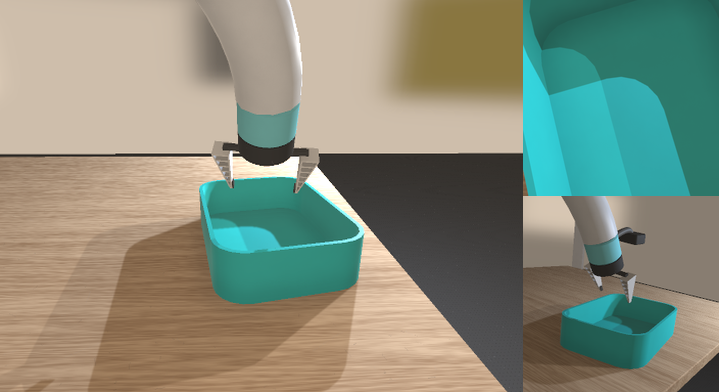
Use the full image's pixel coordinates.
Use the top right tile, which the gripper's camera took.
**Question:** In terms of distance from the camera, does the point at (526,97) exceed the point at (614,60)?
[a] No
[b] Yes
**Answer:** [a]

**Question:** Looking at this photo, what's the depth of the point at (673,75)?
[a] 397 mm
[b] 233 mm
**Answer:** [b]

**Question:** what depth is the bin near (631,96) at
[a] 378 mm
[b] 234 mm
**Answer:** [b]

**Question:** Find the depth of the point at (658,10).
[a] 244 mm
[b] 622 mm
[c] 390 mm
[d] 153 mm
**Answer:** [a]

**Question:** From where this photo was taken, how far away is the point at (634,183)?
[a] 117 mm
[b] 222 mm
**Answer:** [b]

**Question:** For this image, determine the depth of the point at (575,17).
[a] 66 mm
[b] 103 mm
[c] 160 mm
[d] 248 mm
**Answer:** [d]

**Question:** Camera distance of the point at (706,78)?
[a] 160 mm
[b] 111 mm
[c] 230 mm
**Answer:** [c]

